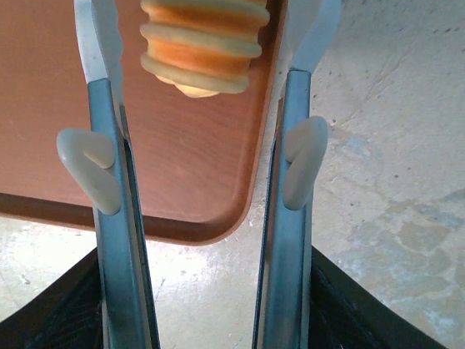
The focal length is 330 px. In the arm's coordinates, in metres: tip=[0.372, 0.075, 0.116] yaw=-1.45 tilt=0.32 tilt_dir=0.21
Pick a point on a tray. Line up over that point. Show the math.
Tray: at (14, 73)
Where the gripper would land: (209, 171)
Offset right in the image ~ -0.118 m
Offset up in the image ~ 0.061 m
Image right, in the arm's axes = (cos(yaw), sin(yaw)) = (cos(-1.45), sin(-1.45)) = (0.121, -0.993)
Image up, in the arm's axes = (-sin(yaw), cos(yaw)) = (0.993, 0.121)
Move = offset right * image right + offset up * image up = -0.118 * (0.121, -0.993) + 0.061 * (0.993, 0.121) = (0.046, 0.125) m
Goal = tip + move = (0.372, 0.075) + (0.046, 0.125) = (0.418, 0.200) m
Length of the move = sqrt(0.046**2 + 0.125**2) = 0.133 m
Lined up before moving (within 0.02 m)? 0.133 >= 0.02, so no
